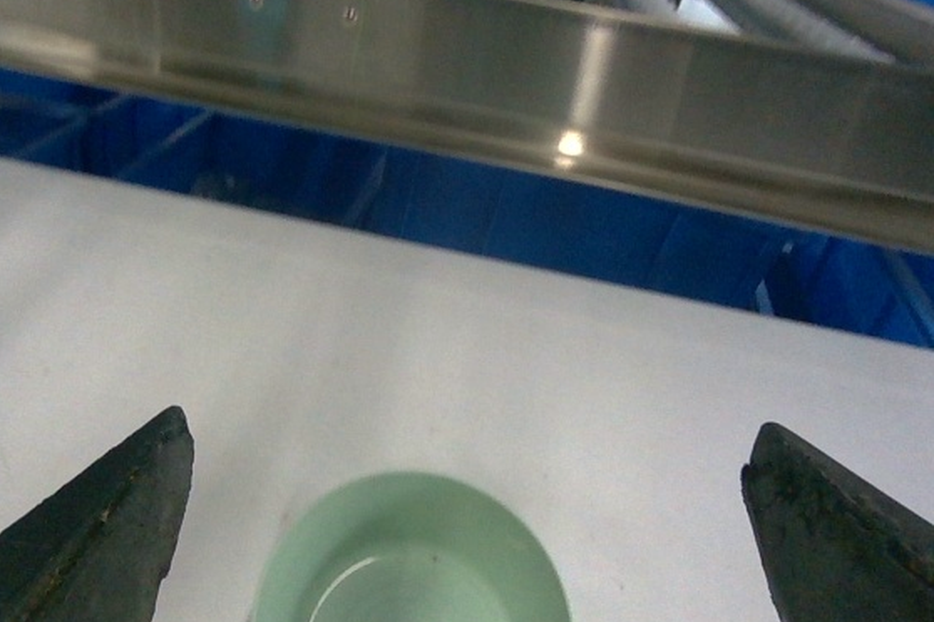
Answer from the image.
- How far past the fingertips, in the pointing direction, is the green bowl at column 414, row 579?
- 4.6in.
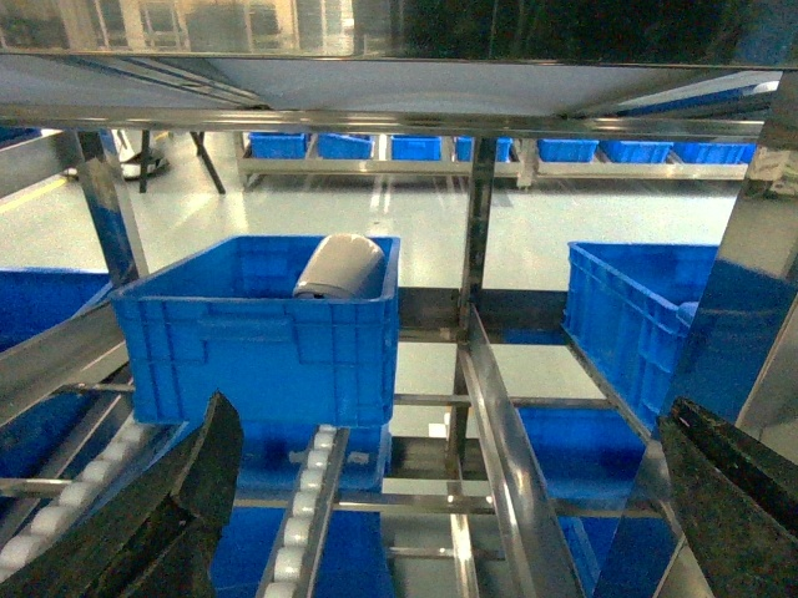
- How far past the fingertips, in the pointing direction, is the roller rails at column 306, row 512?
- 9.5in.
